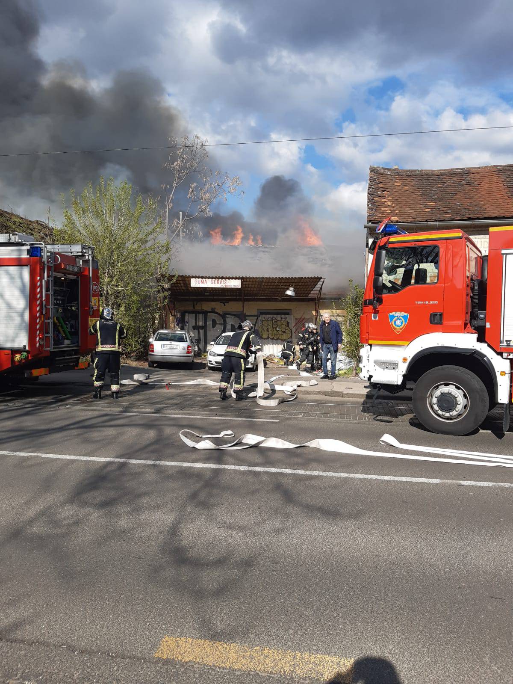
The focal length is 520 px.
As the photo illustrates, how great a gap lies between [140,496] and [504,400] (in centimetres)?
472

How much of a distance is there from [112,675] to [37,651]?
414mm

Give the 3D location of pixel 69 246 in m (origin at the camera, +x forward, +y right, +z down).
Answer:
(10.77, -3.88, -1.98)

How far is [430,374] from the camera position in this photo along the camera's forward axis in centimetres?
710

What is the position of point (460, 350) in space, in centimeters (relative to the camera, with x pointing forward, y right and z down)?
(691, 271, 11)

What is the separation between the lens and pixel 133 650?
2.38 m

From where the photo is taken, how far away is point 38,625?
2.57 m

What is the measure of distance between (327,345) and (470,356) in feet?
24.4

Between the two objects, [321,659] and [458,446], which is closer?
[321,659]

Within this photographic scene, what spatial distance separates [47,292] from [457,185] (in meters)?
13.5

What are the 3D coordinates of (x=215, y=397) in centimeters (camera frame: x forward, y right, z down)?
(1073, -84, 114)

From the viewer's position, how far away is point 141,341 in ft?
67.4

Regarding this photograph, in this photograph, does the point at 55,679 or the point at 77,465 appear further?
the point at 77,465

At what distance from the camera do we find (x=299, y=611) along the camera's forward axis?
8.83ft

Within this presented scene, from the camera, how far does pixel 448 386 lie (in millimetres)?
7023

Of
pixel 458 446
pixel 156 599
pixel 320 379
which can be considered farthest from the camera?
pixel 320 379

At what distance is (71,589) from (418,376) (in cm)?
603

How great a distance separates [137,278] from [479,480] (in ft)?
57.4

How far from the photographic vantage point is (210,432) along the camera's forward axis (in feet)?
23.1

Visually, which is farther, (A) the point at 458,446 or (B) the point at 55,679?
(A) the point at 458,446

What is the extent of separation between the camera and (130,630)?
2531 mm

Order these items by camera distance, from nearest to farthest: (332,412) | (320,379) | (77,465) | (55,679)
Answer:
(55,679)
(77,465)
(332,412)
(320,379)

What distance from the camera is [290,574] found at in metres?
3.09
